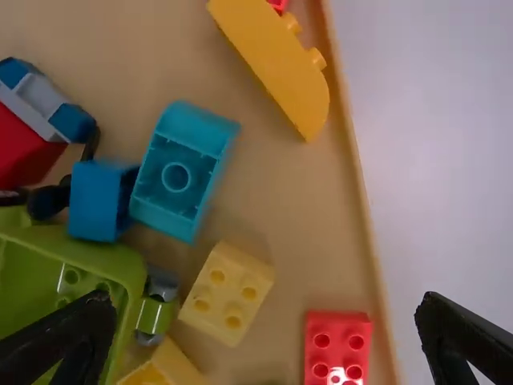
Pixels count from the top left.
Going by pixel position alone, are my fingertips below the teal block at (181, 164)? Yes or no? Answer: yes
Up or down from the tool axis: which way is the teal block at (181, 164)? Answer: up
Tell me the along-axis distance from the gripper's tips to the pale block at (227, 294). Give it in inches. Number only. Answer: 1.6
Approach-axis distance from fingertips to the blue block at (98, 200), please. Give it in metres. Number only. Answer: 0.046
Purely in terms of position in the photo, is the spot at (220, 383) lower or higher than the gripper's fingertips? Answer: lower
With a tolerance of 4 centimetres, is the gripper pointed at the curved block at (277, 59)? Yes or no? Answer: no
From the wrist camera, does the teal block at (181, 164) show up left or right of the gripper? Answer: left
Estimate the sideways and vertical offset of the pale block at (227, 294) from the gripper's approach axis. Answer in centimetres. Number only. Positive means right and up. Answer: [-1.7, -3.3]
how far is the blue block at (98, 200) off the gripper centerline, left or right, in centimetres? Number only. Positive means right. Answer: -6.9
